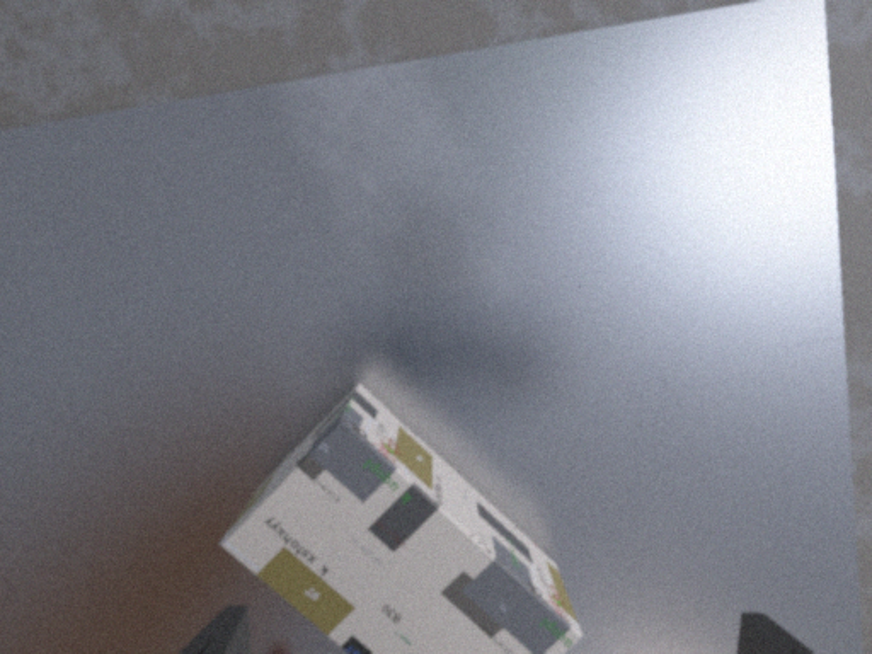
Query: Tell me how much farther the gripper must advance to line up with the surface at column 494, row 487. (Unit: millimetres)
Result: 95
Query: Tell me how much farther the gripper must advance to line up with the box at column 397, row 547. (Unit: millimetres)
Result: 56
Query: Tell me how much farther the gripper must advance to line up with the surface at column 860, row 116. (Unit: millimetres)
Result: 101
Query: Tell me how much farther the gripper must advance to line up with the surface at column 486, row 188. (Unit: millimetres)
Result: 98
